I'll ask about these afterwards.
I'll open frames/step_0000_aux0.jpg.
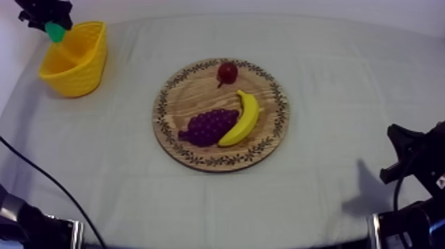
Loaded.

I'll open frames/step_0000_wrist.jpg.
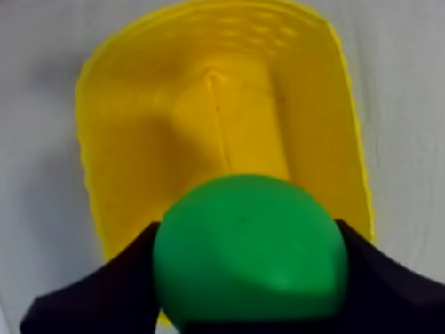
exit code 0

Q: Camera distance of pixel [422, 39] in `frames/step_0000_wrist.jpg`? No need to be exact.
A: 31 centimetres.
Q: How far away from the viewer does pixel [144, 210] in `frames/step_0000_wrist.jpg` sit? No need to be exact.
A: 29 centimetres.
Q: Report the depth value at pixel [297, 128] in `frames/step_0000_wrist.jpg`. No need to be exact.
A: 31 centimetres.
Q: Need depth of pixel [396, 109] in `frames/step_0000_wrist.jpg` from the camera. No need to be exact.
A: 32 centimetres.
